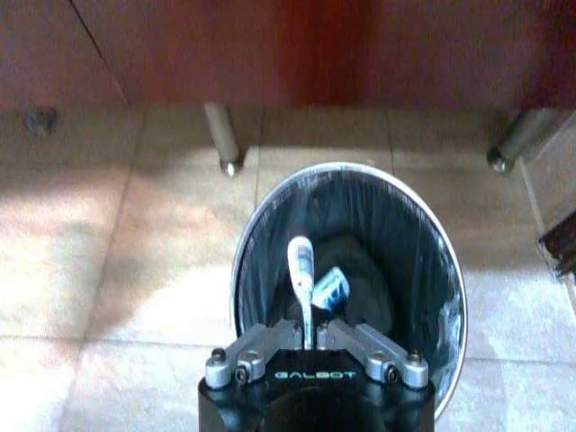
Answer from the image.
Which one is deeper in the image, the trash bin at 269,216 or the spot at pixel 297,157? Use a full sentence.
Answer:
Between the spot at pixel 297,157 and the trash bin at 269,216, the one lying at greater depth is the spot at pixel 297,157.
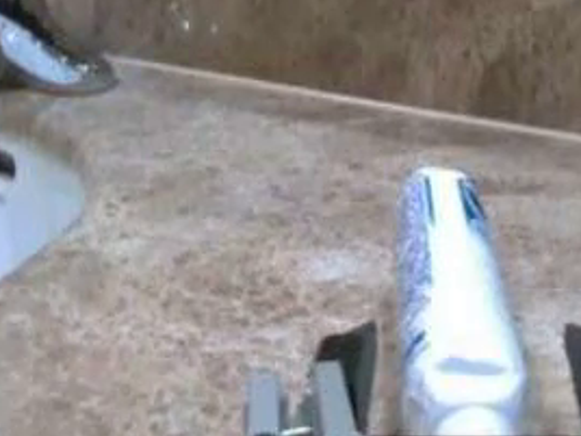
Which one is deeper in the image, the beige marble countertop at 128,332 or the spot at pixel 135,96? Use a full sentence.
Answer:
Between the spot at pixel 135,96 and the beige marble countertop at 128,332, the one lying at greater depth is the spot at pixel 135,96.
